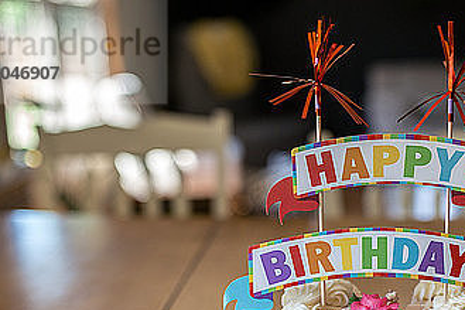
Estimate how far from the lens the cake topper near x=382, y=173 is. Report lengths in cm. Round it.
Answer:
about 98cm
